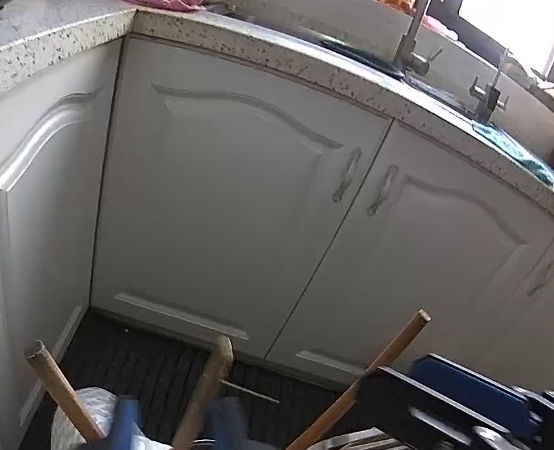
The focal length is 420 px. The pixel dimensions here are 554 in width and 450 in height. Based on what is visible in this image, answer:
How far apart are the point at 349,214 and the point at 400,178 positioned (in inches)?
4.72

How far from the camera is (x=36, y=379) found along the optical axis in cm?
64.0

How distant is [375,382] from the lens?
12.8cm

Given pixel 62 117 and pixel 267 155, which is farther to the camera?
pixel 267 155

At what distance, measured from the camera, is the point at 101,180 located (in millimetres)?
742

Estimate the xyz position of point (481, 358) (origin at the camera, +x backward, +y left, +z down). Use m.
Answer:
(-0.976, -0.557, 0.308)

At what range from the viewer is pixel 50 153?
0.47m

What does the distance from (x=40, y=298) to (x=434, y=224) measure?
28.29 inches

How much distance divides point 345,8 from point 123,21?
2.501 ft

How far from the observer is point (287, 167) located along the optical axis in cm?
73.8

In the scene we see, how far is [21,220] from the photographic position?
434 millimetres

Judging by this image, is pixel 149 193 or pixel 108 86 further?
pixel 149 193

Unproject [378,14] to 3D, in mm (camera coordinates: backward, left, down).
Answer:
(-1080, -321, -608)

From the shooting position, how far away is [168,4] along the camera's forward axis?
1.997 ft

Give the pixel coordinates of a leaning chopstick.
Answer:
(199, 410)

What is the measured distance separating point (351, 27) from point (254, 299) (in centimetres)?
80.7

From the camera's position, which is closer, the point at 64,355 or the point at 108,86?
the point at 108,86

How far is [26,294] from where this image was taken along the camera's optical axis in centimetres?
50.9
